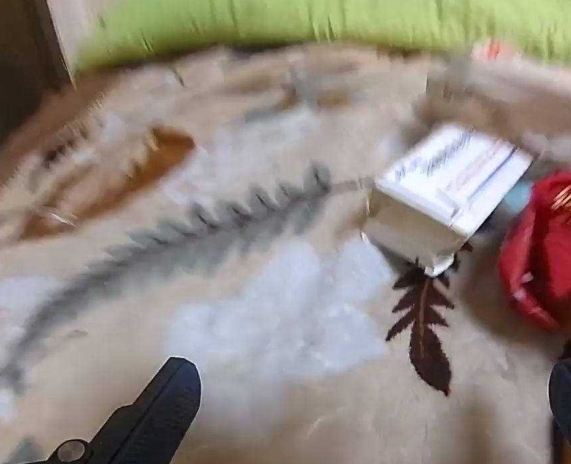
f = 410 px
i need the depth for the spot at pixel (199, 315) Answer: About 19.0 centimeters
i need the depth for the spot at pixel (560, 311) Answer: About 13.1 centimeters
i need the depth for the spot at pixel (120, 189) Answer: About 29.0 centimeters
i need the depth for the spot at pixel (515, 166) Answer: About 18.3 centimeters
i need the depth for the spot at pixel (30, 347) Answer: About 19.3 centimeters
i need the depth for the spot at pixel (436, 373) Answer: About 14.4 centimeters
